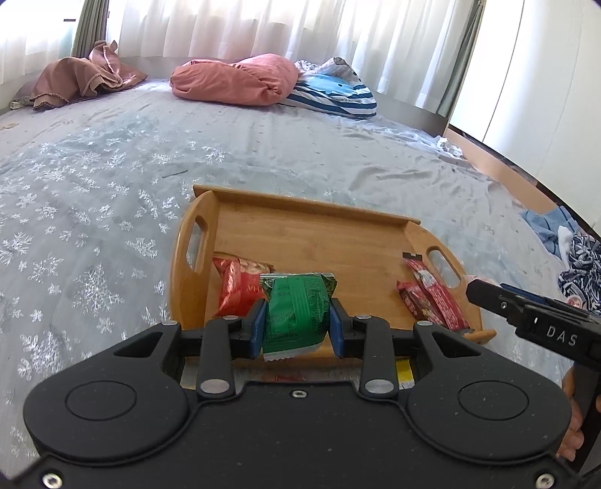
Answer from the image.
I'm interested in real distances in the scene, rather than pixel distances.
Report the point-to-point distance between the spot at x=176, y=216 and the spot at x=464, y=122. 166.2 cm
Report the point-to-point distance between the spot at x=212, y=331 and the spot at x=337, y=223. 35.0 cm
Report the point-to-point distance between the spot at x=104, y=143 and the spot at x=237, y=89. 61.4 cm
